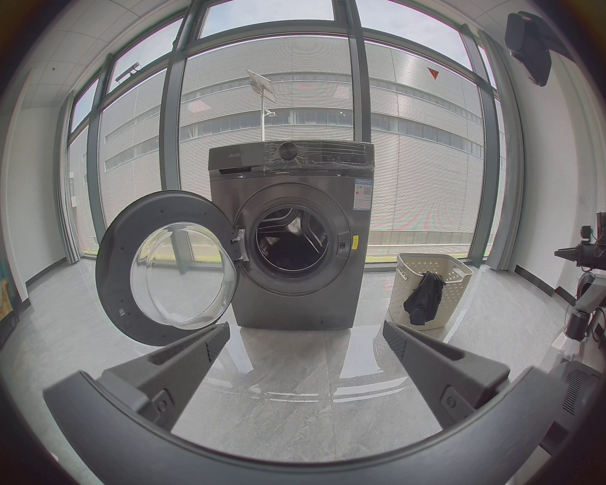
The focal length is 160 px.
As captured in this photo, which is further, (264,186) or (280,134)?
(280,134)

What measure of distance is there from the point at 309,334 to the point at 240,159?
2.694 ft

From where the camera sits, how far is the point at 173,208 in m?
0.35

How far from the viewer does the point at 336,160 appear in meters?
0.50

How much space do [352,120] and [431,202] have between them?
944mm

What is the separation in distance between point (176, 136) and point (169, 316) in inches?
56.47

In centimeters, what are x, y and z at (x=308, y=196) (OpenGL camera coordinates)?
(2.2, 15.9, -55.6)

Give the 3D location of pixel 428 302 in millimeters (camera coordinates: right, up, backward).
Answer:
(516, -244, -544)

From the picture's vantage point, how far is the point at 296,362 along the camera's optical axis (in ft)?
2.00

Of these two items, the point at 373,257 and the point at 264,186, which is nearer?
the point at 264,186

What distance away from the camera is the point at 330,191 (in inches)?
21.41

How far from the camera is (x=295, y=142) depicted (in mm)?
493

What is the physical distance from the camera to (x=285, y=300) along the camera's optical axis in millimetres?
697

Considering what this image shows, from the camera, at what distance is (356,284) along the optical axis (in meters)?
0.67

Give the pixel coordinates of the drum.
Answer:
[291,244]

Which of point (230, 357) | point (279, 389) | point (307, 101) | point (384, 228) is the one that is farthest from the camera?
point (384, 228)

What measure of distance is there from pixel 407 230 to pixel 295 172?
1196mm

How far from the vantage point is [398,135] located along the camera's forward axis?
999mm
